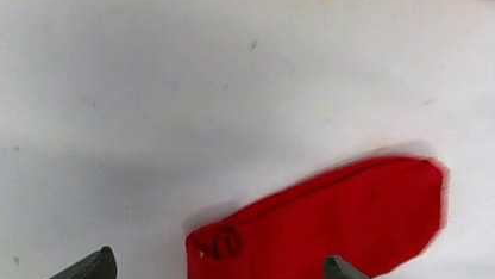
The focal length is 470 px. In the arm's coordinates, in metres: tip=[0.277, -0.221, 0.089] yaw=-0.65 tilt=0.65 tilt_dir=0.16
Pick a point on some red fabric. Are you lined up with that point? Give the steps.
Red fabric: at (371, 211)
Where the gripper would land if lowered straight down: (141, 179)
Offset right in the image ≈ 0.135 m
Offset up in the image ≈ -0.039 m
Image right, in the arm's axes = (cos(yaw), sin(yaw)) = (cos(-0.65), sin(-0.65)) = (0.796, -0.605)
Image up, in the arm's axes = (-sin(yaw), cos(yaw)) = (0.605, 0.796)
Move = offset right × image right + offset up × image up = 0.135 × (0.796, -0.605) + (-0.039) × (0.605, 0.796) = (0.084, -0.113) m
New position = tip + move = (0.277, -0.221) + (0.084, -0.113) = (0.361, -0.334) m
Distance to move = √(0.084² + (-0.113)²) = 0.141 m
Lined up (within 0.02 m)? 0.141 ≥ 0.02, so no
